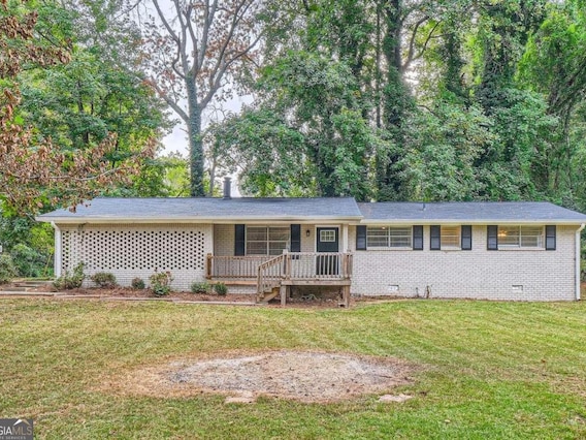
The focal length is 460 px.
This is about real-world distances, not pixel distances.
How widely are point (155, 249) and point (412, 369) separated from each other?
10284mm

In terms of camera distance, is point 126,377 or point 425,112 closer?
point 126,377

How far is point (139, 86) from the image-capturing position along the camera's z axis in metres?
22.1

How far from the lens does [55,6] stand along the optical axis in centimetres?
2000

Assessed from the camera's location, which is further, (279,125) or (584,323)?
(279,125)

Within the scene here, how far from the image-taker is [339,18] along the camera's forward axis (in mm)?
20707

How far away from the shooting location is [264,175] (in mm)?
18783

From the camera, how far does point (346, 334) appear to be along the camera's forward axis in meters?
8.93

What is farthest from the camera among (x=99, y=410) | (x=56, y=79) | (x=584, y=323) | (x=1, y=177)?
(x=56, y=79)

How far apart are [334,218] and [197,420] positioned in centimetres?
977

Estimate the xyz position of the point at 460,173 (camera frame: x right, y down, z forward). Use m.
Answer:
(6.85, -1.92, 18.60)

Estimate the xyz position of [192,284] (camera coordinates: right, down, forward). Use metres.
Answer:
(-3.11, 2.00, 14.22)

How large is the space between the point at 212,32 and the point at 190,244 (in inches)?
580

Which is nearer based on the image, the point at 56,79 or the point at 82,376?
the point at 82,376

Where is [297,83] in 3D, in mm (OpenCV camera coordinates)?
(190, -5495, 18390)

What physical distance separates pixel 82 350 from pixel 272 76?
14836 millimetres

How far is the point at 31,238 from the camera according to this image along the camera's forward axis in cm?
2121

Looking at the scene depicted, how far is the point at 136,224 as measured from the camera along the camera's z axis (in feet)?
47.9

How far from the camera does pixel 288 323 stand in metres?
9.95

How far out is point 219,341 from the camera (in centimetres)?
810

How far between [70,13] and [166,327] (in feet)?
57.7

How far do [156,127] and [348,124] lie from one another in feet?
31.6

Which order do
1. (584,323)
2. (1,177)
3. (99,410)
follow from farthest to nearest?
(584,323) → (1,177) → (99,410)
